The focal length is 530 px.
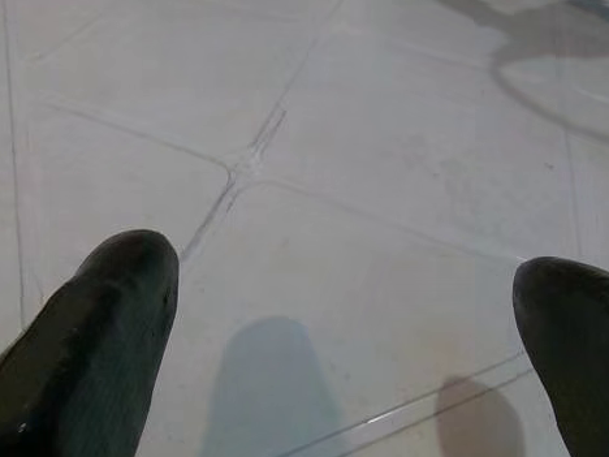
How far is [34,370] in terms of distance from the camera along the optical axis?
2.40 inches

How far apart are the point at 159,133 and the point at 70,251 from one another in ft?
0.200

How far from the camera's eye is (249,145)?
0.190m

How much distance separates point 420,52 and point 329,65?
1.88 inches

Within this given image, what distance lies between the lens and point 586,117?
221 mm

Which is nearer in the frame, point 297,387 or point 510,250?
point 297,387

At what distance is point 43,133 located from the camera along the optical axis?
18.7cm

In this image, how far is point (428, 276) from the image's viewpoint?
151mm

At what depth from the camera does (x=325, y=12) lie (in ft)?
0.910

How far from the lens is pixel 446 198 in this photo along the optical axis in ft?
0.579

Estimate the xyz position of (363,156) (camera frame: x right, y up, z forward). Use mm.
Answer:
(21, 25, 189)

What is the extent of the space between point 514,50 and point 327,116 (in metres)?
0.121

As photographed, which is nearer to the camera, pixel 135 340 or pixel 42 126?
pixel 135 340

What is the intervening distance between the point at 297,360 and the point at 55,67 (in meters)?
0.170

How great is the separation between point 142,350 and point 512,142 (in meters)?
0.169

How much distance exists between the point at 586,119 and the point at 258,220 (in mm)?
151

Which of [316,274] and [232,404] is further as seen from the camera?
[316,274]

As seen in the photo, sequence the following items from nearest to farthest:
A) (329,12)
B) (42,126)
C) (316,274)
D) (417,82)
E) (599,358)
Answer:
(599,358) < (316,274) < (42,126) < (417,82) < (329,12)

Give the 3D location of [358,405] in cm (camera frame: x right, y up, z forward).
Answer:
(1.3, -4.1, 12.1)

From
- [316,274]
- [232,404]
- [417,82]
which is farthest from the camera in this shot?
[417,82]

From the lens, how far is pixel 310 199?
0.561ft

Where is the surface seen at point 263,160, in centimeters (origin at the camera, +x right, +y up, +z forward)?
(-1.4, 2.3, 18.4)

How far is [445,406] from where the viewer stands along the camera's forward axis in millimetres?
122
